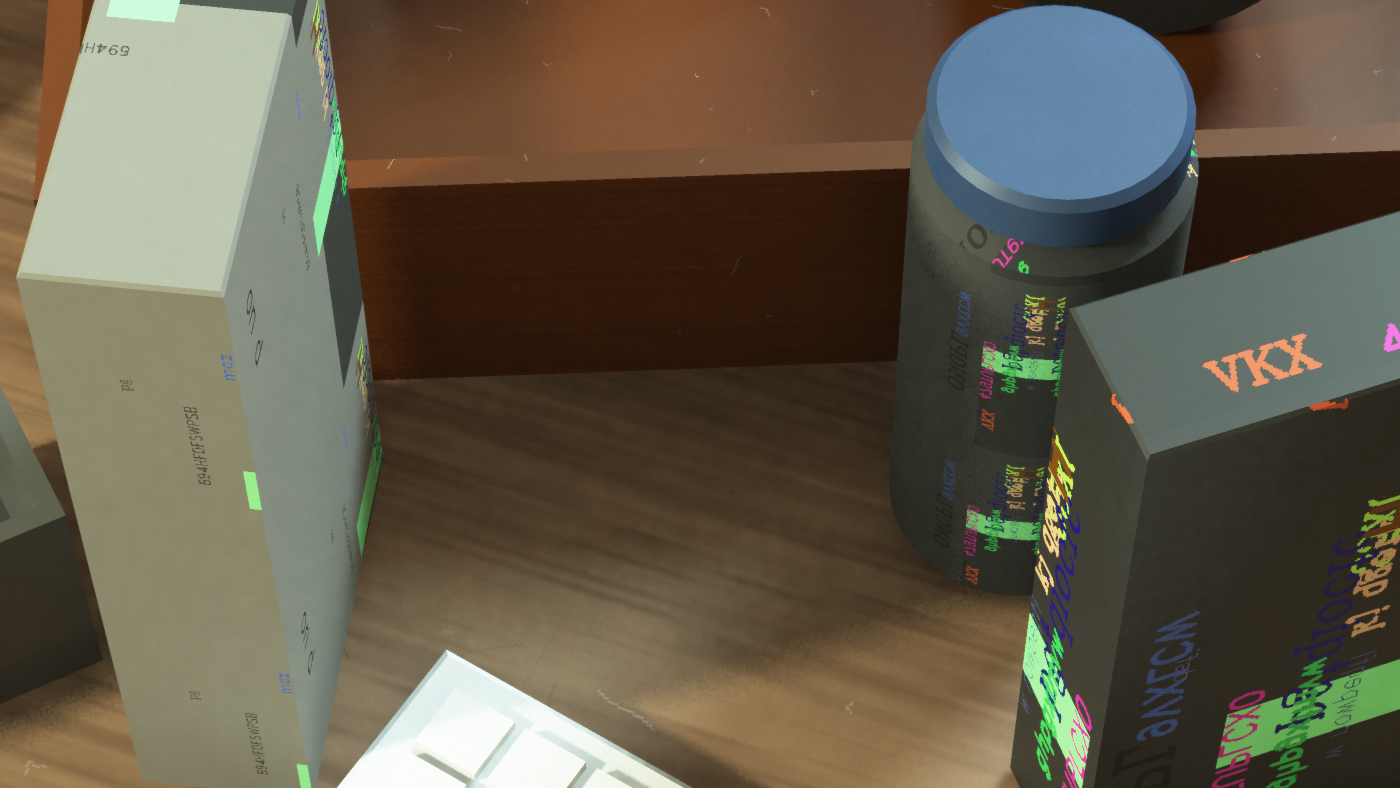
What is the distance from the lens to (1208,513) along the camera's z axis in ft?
2.345

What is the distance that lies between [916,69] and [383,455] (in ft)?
0.577

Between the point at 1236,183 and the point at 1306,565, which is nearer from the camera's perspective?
the point at 1306,565

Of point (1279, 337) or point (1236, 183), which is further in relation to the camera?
point (1236, 183)

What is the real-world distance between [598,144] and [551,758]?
0.186 metres

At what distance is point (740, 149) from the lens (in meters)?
0.861

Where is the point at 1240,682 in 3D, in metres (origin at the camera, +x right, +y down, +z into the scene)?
(0.111, 0.059, 0.776)

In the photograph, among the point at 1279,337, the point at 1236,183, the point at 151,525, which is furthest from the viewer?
the point at 1236,183

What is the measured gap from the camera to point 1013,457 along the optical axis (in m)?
0.828

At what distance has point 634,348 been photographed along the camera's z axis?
2.987 feet

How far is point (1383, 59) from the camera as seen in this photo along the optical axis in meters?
0.970

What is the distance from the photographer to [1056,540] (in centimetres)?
76.4

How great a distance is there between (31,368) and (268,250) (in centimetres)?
20.2

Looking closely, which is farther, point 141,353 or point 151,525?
point 151,525

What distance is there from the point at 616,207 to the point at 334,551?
4.01 inches

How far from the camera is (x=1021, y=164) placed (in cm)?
76.5

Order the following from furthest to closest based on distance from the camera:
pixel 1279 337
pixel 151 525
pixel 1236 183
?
pixel 1236 183 → pixel 151 525 → pixel 1279 337

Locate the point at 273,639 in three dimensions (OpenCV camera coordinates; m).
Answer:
(-0.089, 0.051, 0.794)

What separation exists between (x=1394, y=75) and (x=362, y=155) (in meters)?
0.264

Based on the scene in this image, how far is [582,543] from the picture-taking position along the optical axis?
889 millimetres

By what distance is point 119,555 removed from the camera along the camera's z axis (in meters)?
0.774

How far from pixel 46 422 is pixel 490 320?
0.363 feet

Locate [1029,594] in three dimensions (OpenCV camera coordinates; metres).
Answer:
(0.076, 0.046, 0.873)
